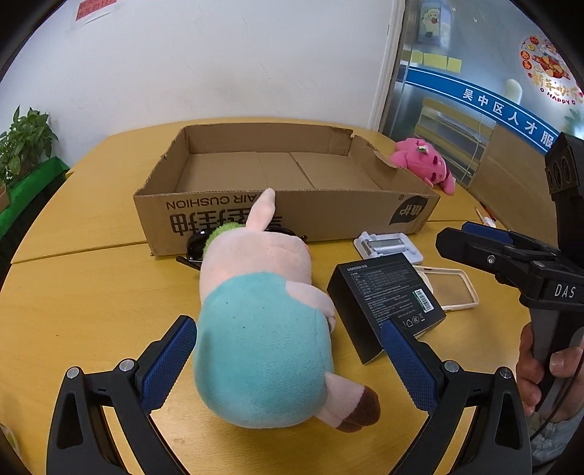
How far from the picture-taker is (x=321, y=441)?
127mm

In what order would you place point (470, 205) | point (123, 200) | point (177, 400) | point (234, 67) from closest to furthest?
point (177, 400)
point (123, 200)
point (470, 205)
point (234, 67)

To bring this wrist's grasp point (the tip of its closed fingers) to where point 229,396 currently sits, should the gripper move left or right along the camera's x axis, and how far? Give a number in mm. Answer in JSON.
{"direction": "left", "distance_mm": 30}

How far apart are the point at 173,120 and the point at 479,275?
1.120m

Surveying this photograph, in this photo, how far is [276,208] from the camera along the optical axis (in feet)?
0.752

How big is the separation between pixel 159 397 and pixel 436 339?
10.40 inches

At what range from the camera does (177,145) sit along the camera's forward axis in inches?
13.64

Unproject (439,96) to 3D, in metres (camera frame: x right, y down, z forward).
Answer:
(0.703, -0.724, 0.675)

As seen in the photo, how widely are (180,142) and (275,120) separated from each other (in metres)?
0.600

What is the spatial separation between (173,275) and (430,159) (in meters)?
0.679

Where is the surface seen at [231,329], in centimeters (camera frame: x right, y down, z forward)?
(-3.1, 4.3, 11.6)

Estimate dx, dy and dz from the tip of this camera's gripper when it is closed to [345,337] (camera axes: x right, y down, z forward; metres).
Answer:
(0.055, 0.048, 0.071)

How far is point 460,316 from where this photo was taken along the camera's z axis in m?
0.229

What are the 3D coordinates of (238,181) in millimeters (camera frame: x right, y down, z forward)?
(-87, -122, 373)

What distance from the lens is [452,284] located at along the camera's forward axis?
269 millimetres

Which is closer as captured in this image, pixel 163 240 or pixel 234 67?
pixel 163 240

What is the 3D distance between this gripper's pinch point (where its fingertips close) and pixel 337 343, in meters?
0.095

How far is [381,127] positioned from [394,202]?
3.451 ft

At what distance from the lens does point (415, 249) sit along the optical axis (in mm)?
286

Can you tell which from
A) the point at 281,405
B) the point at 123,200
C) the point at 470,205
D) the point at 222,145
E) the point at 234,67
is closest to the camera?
the point at 281,405

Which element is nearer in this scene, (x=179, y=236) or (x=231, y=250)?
(x=231, y=250)

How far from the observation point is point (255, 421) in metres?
0.094

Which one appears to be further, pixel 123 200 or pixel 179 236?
pixel 123 200

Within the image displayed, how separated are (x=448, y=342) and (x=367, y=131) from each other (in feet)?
3.525

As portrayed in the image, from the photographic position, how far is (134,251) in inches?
9.40

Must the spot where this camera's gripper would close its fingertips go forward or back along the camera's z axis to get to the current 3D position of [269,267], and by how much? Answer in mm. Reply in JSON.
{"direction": "forward", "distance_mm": 23}

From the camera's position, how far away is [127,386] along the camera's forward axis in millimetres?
50
